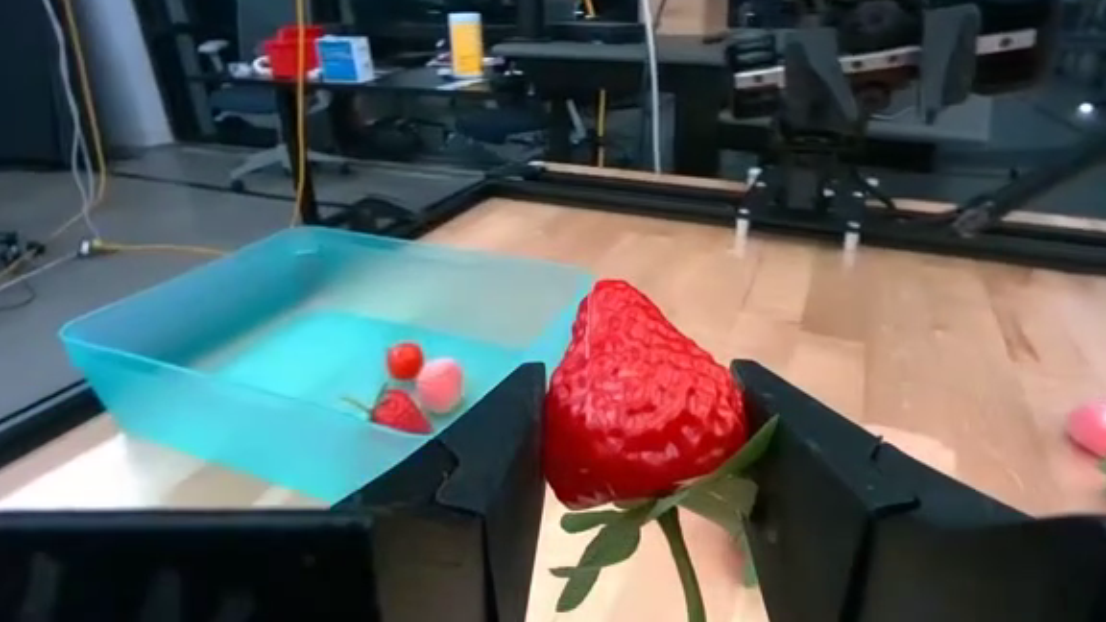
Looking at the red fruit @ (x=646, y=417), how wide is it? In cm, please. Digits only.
2.9

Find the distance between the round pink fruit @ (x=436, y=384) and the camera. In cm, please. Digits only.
36.6

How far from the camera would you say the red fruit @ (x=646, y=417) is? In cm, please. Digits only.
7.9

